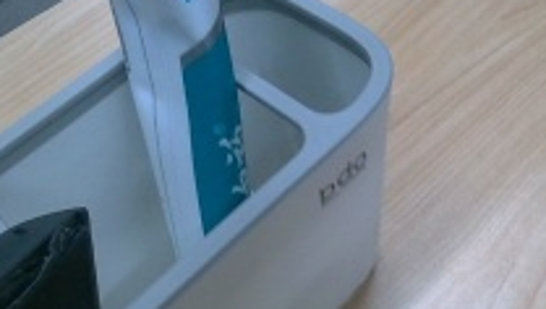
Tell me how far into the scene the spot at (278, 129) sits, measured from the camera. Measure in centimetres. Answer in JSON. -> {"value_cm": 16.8}
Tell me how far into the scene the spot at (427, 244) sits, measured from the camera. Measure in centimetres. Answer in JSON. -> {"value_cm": 24.9}
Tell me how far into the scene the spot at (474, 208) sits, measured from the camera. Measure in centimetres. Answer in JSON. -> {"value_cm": 25.7}
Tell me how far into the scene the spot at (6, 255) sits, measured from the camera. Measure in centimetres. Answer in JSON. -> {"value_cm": 7.6}
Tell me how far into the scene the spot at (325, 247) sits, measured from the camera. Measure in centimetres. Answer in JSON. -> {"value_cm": 18.0}
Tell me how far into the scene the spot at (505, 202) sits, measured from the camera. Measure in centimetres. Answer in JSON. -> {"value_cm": 25.6}
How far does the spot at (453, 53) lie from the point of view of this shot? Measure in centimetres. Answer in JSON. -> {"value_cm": 31.7}
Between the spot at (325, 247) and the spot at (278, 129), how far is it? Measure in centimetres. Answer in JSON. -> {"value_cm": 4.2}
